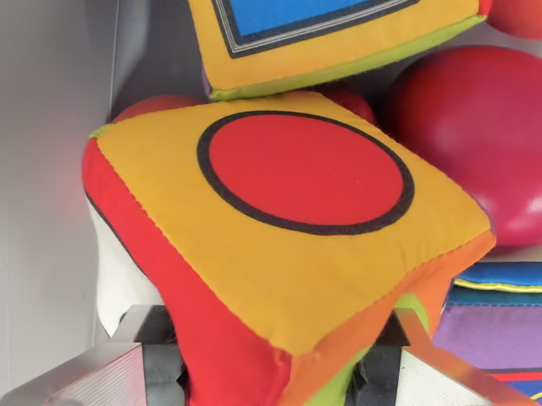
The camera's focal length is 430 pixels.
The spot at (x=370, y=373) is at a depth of 10.7 centimeters.
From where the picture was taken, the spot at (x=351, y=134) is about 13.7 centimeters away.
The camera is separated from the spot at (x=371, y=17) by 11.3 centimeters.
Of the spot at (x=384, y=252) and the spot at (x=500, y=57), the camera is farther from the spot at (x=500, y=57).
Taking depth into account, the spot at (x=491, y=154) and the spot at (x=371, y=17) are 5.6 centimeters apart.
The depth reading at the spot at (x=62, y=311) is 17.4 centimeters.
